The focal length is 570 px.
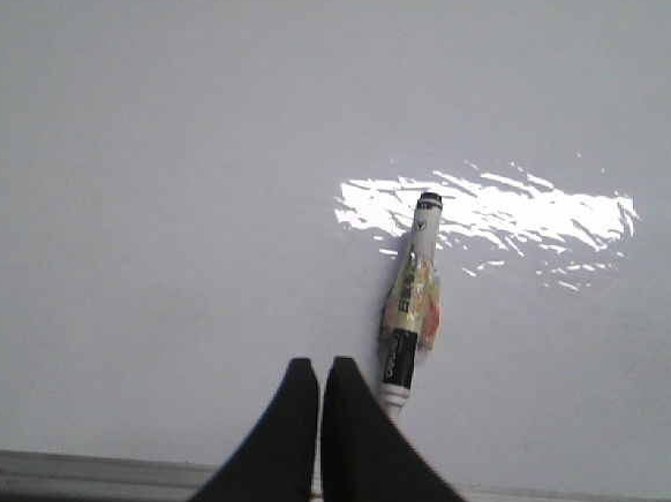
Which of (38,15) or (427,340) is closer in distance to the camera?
(427,340)

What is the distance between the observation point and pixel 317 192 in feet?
1.121

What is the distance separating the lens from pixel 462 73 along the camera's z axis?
38.7 cm

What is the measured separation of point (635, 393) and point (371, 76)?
0.809 ft

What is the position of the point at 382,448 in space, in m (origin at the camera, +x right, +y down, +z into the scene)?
(0.007, 0.028, 0.081)

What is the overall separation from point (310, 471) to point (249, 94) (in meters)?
0.316

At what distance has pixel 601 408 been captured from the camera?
1.030ft

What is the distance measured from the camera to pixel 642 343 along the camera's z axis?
332mm

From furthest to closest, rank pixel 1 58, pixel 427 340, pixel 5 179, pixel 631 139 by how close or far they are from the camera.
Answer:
pixel 631 139 → pixel 1 58 → pixel 5 179 → pixel 427 340

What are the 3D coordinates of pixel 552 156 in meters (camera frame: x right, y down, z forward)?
(0.140, -0.062, 0.371)

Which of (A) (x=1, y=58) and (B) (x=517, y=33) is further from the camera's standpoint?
(B) (x=517, y=33)

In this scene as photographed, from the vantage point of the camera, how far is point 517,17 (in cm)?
40.9

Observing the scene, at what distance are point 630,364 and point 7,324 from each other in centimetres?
33.7

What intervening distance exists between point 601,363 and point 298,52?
266 millimetres

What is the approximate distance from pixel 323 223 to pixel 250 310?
0.067m

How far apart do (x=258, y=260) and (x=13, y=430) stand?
0.146m

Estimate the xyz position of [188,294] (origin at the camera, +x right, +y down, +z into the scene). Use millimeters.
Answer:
(-80, 24, 310)

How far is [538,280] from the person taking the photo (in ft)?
1.109

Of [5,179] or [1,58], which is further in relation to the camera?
[1,58]

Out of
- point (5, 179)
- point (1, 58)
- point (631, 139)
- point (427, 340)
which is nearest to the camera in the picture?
point (427, 340)

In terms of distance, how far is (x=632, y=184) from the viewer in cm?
37.0

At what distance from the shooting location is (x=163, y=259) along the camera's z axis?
31.5cm

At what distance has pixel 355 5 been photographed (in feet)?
1.306
